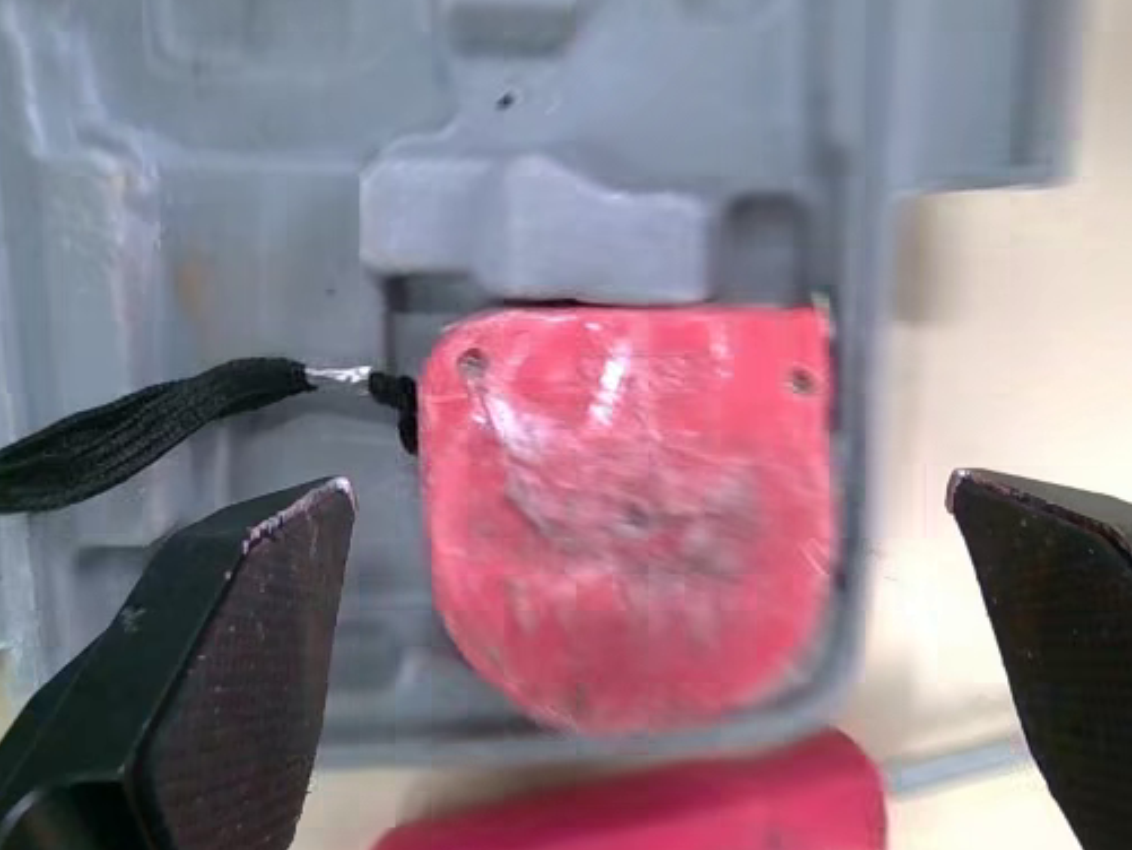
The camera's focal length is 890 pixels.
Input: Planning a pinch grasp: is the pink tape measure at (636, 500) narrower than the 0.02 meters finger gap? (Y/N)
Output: N
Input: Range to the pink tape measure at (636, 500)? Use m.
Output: It's about 0.109 meters away.
